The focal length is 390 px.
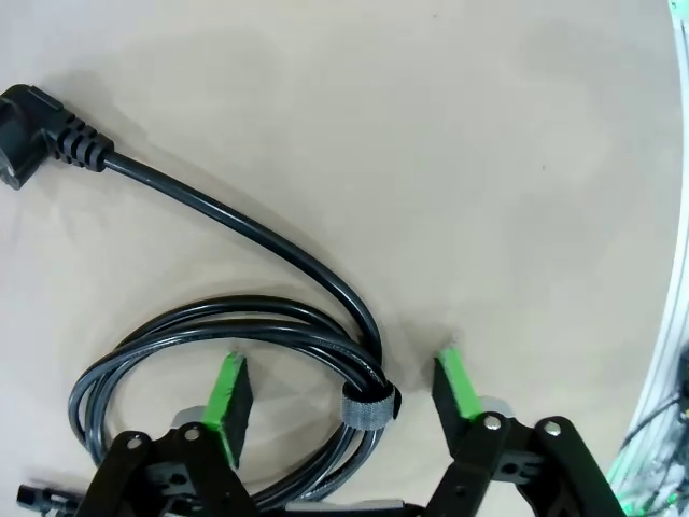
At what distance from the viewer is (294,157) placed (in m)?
0.123

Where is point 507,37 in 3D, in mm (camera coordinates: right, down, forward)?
(57, -80, 111)

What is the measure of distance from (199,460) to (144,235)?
82mm

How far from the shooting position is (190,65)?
11.2 cm

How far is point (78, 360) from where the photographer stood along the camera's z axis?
144 mm

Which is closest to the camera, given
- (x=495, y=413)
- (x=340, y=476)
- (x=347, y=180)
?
(x=495, y=413)

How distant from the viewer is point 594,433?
16.8cm

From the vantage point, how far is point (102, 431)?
15.0 cm

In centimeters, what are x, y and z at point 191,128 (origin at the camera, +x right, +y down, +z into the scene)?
(-5.1, -4.6, 11.8)

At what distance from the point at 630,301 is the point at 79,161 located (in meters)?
0.232

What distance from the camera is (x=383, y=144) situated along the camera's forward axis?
12.3 centimetres

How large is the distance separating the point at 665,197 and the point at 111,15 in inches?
9.38

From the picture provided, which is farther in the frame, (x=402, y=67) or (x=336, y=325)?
(x=336, y=325)

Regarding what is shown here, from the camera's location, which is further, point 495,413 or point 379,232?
point 379,232

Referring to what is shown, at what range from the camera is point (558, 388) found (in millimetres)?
156

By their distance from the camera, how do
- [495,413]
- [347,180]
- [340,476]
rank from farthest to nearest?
[340,476]
[347,180]
[495,413]

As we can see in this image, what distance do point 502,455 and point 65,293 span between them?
0.169 meters

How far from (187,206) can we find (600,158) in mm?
155

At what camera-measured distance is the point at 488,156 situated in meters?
0.125

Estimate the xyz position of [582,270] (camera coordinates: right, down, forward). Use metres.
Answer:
(0.097, 0.002, 0.139)

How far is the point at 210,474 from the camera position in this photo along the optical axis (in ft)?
0.271

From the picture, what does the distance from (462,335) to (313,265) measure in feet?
0.209

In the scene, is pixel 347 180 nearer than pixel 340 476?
Yes
